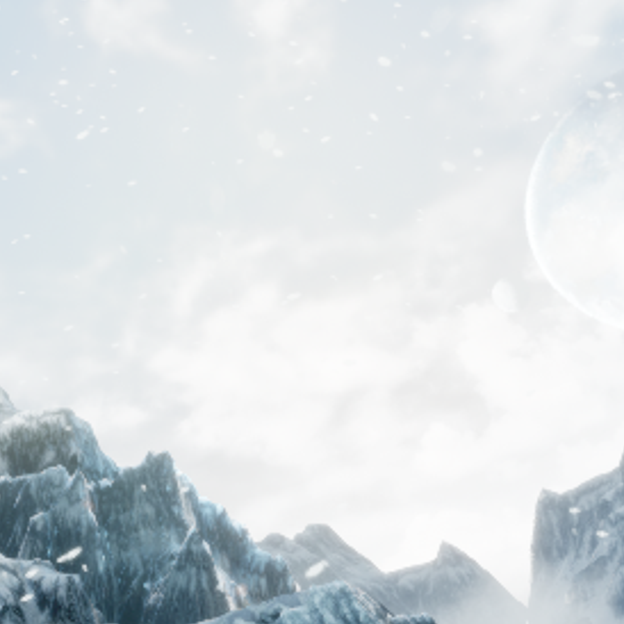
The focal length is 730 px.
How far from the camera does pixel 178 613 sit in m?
24.2

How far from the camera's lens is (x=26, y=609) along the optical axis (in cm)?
2258

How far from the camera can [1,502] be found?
94.9 ft

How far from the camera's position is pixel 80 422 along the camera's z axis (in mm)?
33910

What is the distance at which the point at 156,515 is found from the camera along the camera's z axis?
2968 cm

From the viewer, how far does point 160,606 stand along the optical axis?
24665mm

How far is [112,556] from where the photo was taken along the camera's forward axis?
27.5 meters

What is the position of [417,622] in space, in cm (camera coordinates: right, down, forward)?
(203, 591, 1425)

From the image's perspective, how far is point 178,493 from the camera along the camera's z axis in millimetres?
31020

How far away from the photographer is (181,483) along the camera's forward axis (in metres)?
31.8
